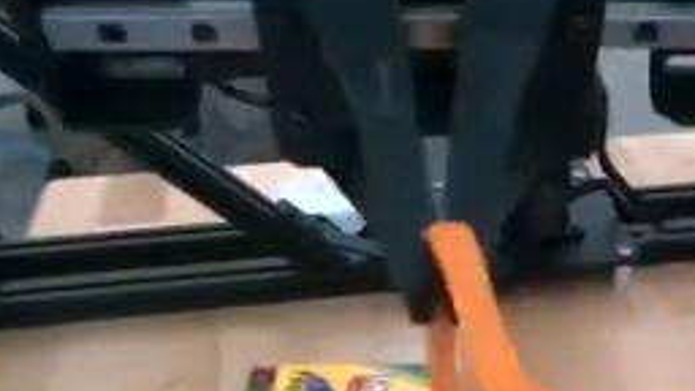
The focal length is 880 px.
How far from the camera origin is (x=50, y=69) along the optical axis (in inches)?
8.51

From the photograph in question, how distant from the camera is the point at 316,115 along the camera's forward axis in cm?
19.6

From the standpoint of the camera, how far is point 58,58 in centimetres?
21.7

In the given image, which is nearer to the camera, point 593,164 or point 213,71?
point 213,71

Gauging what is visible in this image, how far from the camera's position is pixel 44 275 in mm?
598

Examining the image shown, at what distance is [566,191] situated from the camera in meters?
0.581

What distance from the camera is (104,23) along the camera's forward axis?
0.207 meters

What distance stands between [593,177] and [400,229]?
49.7 cm

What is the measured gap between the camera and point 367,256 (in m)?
0.577

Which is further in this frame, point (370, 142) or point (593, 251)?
point (593, 251)

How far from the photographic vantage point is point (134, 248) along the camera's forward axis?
606 mm

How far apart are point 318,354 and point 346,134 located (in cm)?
35.6

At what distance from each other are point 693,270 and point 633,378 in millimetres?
126

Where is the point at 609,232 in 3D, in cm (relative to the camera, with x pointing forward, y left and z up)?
(58.7, -18.0, -2.4)

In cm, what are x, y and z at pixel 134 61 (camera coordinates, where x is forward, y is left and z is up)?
(22.9, 5.0, 3.2)

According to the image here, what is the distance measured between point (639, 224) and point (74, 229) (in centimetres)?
39.9
